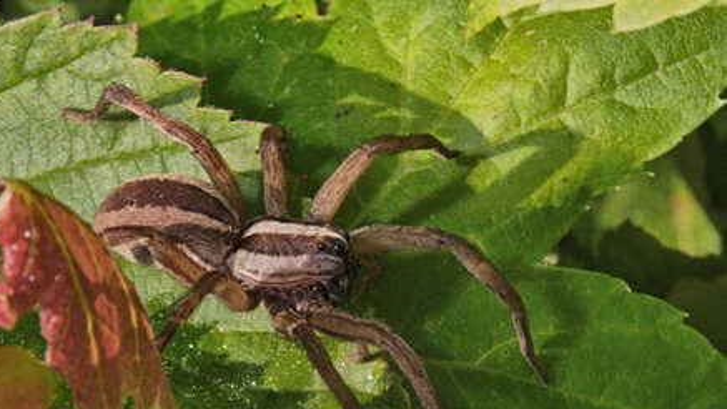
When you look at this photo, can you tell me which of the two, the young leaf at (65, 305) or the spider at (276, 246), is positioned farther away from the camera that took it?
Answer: the spider
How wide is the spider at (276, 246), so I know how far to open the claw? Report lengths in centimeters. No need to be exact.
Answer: 3 centimeters
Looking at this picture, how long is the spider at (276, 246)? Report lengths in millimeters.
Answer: 58 millimeters
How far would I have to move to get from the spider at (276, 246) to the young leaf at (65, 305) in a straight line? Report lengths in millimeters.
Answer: 51 millimeters
